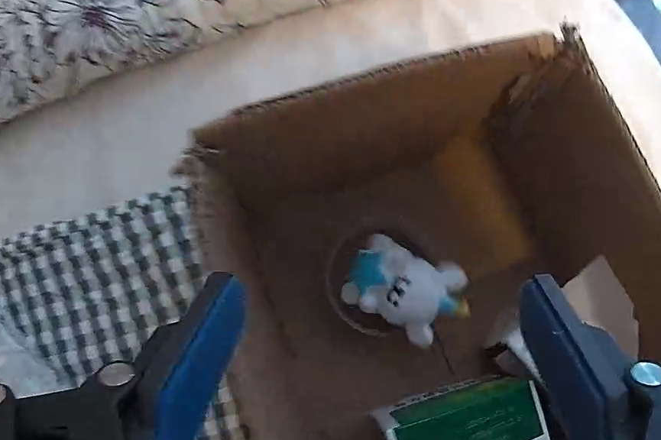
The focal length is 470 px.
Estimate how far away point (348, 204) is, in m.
0.35
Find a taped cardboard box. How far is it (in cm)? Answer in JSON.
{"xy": [497, 156], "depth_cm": 36.3}
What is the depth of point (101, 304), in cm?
29.6
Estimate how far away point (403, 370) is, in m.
0.31
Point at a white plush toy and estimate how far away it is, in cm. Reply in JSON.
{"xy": [396, 284], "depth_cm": 28.6}
